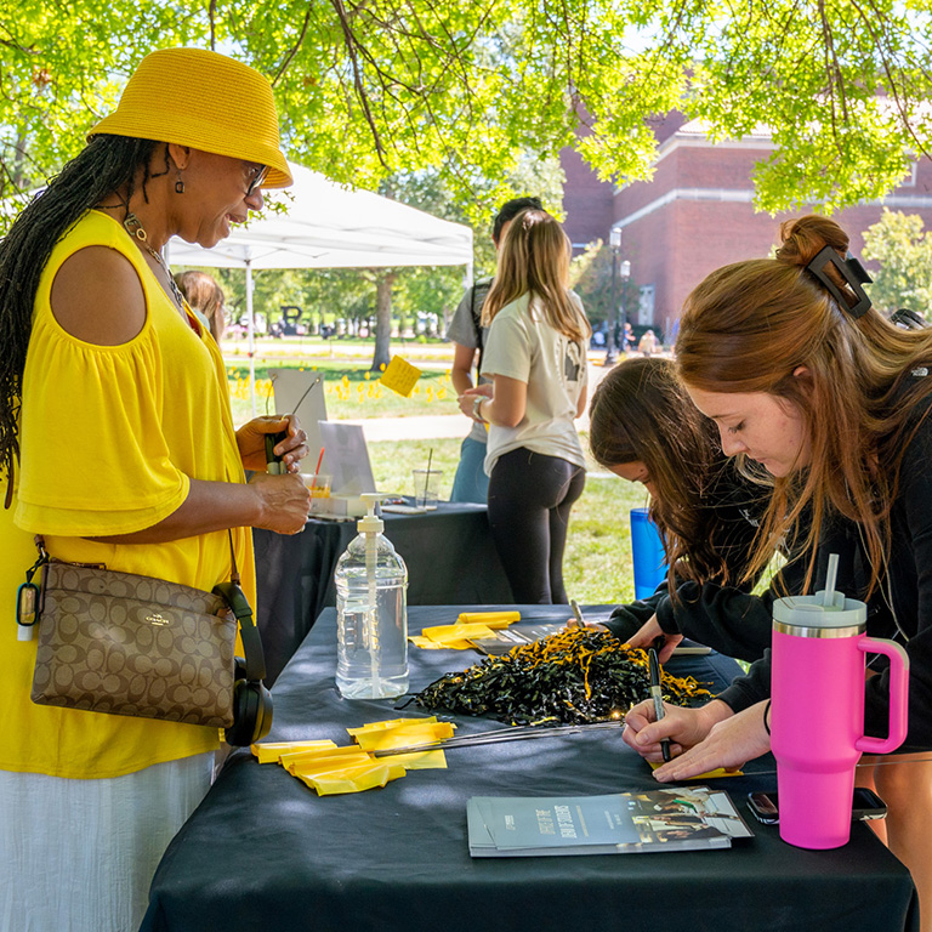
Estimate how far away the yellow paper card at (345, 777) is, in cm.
109.7
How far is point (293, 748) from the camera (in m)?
1.199
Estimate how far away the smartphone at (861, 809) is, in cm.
98.0
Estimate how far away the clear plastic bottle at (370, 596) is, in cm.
156.5
